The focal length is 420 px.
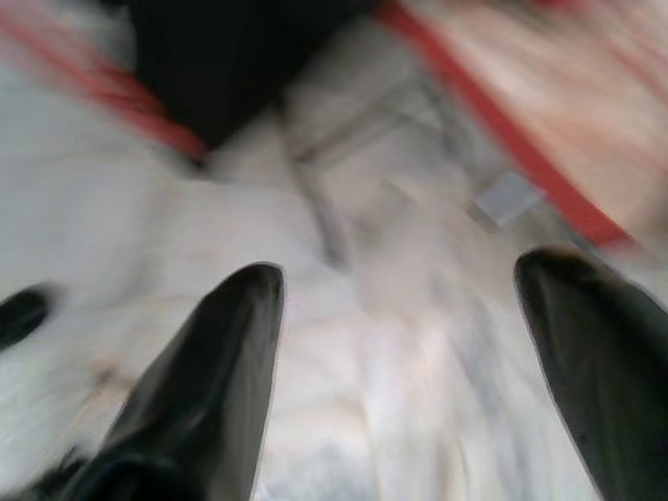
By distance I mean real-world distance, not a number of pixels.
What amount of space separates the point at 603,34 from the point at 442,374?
82.2 cm

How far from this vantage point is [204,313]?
72 mm

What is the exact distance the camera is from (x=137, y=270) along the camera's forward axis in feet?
2.680

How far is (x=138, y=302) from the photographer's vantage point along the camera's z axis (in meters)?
0.805

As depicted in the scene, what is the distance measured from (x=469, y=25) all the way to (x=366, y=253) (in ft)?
2.508

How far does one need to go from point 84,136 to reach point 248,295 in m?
0.944

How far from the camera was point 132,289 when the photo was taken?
0.808m

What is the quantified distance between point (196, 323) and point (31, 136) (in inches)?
38.57

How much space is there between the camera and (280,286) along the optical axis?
100mm

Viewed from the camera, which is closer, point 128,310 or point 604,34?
point 604,34

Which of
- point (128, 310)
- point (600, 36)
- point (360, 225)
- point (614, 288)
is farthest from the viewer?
point (360, 225)

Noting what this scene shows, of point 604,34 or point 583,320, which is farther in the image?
point 604,34

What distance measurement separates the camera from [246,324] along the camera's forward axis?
7.1 cm

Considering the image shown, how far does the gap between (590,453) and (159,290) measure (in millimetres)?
838

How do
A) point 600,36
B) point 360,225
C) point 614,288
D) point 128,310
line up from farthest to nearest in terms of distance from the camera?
1. point 360,225
2. point 128,310
3. point 600,36
4. point 614,288

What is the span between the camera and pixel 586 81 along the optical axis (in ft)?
0.669

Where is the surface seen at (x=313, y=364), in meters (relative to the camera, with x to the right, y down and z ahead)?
(-0.038, 0.241, 0.855)

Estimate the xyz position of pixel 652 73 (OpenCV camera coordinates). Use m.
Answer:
(0.175, -0.094, 0.229)

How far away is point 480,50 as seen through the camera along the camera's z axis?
19.1 cm

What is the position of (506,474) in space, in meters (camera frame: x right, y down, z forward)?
(0.384, 0.504, 0.923)

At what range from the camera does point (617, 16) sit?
236 millimetres

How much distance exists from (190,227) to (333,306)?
13.22 inches
